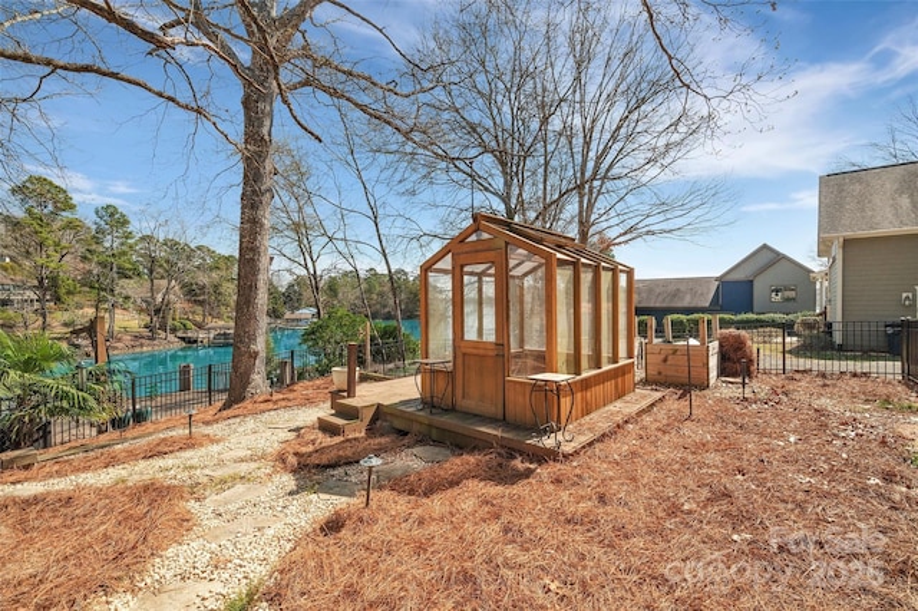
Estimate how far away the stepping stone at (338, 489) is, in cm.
386.9
